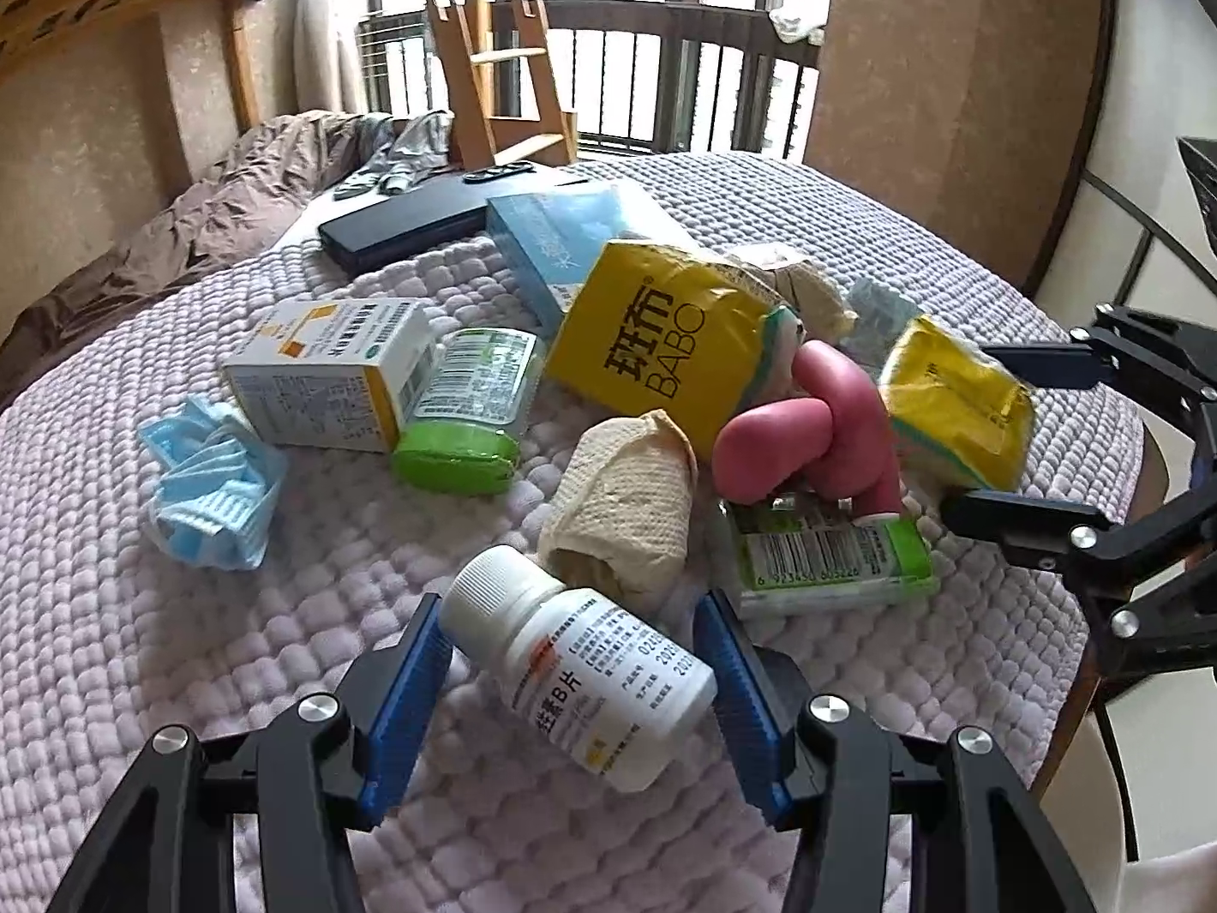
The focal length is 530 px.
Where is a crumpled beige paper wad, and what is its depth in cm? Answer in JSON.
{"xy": [626, 507], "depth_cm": 11.4}
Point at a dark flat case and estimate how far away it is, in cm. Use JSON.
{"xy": [403, 224], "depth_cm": 25.0}
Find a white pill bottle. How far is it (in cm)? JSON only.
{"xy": [574, 665], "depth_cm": 9.0}
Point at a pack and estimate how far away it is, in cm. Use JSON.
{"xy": [960, 404], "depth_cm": 13.3}
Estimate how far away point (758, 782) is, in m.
0.070
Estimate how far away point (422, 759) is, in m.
0.106
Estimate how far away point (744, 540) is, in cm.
12.6
